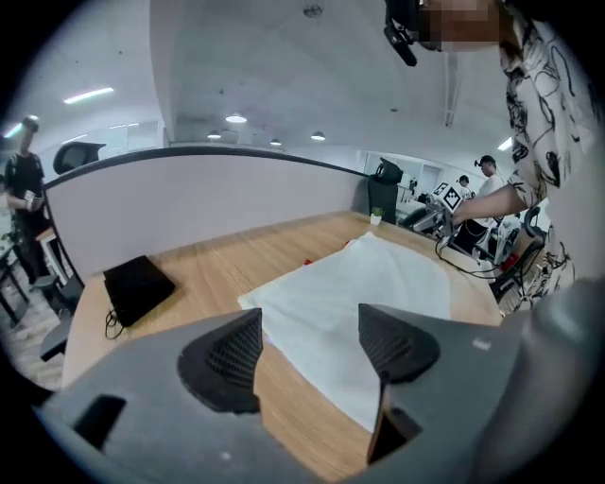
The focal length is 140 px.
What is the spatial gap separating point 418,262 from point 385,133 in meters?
5.687

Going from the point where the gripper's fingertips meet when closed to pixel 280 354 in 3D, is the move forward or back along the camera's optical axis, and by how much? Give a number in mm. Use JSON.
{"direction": "forward", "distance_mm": 39}

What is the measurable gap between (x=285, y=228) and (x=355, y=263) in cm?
28.1

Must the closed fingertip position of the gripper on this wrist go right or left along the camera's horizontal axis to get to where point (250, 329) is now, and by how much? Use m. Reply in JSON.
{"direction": "left", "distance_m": 0.042}

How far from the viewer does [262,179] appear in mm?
419

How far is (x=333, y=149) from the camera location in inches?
212.96

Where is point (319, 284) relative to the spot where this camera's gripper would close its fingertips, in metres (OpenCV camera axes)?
(0.013, 0.032, 0.153)

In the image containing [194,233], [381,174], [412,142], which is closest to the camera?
[194,233]

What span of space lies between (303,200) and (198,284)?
484mm

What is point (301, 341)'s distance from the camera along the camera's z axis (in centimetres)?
16.6

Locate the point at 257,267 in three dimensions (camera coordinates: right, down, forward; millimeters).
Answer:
(-111, 62, 303)

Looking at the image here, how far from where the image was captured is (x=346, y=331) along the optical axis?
0.611 ft

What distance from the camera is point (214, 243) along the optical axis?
14.08 inches

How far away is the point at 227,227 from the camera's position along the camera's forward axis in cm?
39.9

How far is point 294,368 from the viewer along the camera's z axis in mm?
136

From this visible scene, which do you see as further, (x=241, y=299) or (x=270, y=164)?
(x=270, y=164)

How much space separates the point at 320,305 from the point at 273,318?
0.078m

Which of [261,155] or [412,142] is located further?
[412,142]

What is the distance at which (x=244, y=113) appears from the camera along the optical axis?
3.866 meters

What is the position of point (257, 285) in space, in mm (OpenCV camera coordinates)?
(-94, 88, 254)

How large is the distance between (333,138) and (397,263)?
6.374m

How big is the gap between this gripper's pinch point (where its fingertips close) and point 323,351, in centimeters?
10.5

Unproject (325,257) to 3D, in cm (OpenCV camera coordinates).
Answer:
(4.7, 4.9, 37.4)

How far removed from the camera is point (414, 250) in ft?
1.572

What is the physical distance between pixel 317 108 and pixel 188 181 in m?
5.795

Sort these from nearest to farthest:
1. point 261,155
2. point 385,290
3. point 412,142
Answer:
point 385,290 < point 261,155 < point 412,142

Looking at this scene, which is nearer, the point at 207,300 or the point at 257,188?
the point at 207,300
